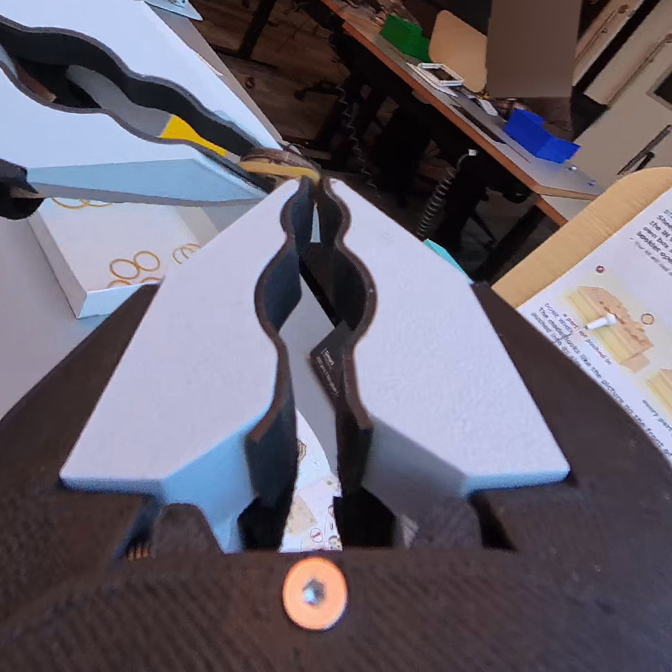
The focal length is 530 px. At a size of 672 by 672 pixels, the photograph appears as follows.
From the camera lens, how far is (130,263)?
0.523m

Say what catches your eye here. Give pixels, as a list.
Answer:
- band [300,173]

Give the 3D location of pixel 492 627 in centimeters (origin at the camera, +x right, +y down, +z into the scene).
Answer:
(1.4, 2.5, 5.5)

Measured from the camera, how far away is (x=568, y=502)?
0.068 m

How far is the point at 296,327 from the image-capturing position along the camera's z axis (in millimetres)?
591

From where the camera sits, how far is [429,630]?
0.055 meters

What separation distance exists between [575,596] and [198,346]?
2.23 inches

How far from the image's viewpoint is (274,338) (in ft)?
0.283

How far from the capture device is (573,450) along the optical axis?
0.072 metres

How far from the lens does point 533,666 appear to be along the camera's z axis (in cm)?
5.3

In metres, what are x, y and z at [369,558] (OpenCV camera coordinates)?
(0.003, 0.021, 0.060)

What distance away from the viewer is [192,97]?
14.1 centimetres
